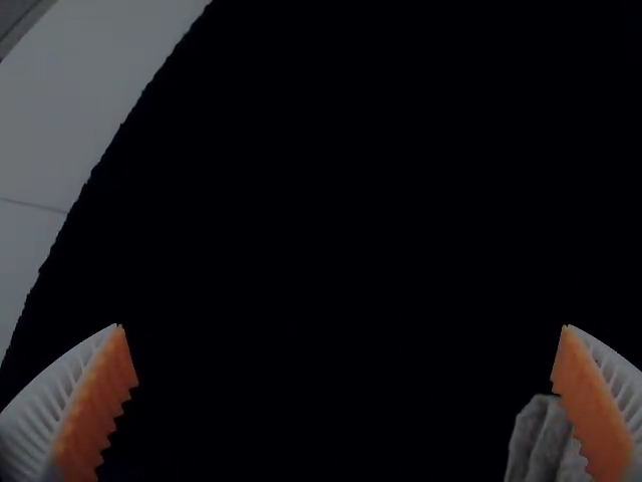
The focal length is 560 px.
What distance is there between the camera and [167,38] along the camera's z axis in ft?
1.346

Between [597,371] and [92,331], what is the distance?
0.238 metres

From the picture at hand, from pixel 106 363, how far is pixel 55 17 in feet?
1.598

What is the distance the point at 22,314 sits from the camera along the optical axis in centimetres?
25.3

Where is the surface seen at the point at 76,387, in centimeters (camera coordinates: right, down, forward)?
(-5.4, 2.7, 9.4)

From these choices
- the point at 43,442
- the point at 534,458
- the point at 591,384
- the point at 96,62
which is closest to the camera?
the point at 43,442

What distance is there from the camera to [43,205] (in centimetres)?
30.6

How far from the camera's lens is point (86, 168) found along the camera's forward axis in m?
0.327

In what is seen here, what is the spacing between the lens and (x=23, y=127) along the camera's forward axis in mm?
344

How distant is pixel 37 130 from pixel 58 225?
101 mm

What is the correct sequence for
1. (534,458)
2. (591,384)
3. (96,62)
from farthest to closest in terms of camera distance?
(96,62)
(534,458)
(591,384)

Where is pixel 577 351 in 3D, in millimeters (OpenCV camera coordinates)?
(51, 22, 112)

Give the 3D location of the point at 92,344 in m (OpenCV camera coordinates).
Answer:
(-0.055, 0.020, 0.105)

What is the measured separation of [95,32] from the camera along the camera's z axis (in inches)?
16.31

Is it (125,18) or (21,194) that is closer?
(21,194)

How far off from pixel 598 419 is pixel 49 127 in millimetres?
390

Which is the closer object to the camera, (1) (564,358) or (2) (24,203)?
(1) (564,358)

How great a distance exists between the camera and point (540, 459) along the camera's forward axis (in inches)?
8.39

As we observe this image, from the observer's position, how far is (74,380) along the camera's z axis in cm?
9.6

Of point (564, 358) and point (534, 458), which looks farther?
point (534, 458)

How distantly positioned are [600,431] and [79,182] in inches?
13.00

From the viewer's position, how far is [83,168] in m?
0.327
